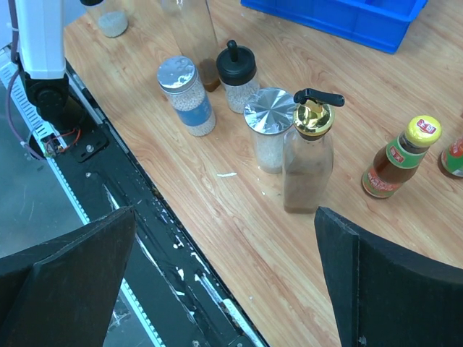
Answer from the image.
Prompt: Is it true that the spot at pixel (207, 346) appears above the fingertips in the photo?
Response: no

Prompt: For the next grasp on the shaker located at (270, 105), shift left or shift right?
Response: right

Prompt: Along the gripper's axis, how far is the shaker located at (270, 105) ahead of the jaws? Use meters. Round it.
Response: approximately 0.24m

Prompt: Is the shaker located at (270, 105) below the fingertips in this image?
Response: no

